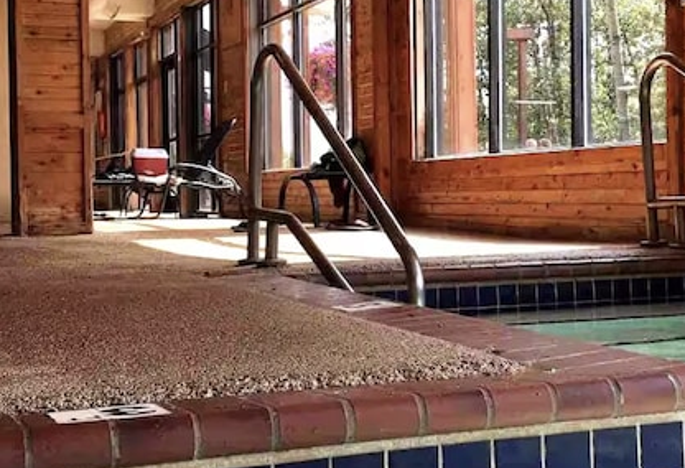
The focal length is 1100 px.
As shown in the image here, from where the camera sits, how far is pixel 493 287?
4.61 m

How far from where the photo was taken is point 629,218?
6.32 meters

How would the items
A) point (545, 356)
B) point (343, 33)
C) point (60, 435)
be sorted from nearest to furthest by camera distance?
point (60, 435) < point (545, 356) < point (343, 33)

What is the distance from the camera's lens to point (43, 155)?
775 centimetres

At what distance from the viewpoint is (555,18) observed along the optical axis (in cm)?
720

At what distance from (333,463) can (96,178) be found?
9340 mm

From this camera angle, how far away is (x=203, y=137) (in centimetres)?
1488

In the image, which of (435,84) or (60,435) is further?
(435,84)

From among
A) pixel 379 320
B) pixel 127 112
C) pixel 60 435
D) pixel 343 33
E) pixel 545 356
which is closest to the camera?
pixel 60 435

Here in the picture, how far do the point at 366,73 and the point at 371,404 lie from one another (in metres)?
8.04

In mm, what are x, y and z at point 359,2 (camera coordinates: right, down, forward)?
(152, -2047, 9684)

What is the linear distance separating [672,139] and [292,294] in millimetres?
3208

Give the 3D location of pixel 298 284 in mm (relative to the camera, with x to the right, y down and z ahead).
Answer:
(-146, 168, 3731)

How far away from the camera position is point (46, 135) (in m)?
7.76

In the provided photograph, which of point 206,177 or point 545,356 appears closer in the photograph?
point 545,356

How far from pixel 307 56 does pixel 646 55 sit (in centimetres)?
588

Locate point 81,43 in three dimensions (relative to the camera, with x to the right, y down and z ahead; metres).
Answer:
(-1.83, -1.34, 7.82)

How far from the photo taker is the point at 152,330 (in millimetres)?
2635

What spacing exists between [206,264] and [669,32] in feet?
9.59

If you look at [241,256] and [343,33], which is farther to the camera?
[343,33]

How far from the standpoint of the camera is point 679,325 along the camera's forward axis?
13.8 ft

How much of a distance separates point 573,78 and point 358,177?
379 centimetres

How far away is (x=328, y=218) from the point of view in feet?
35.3
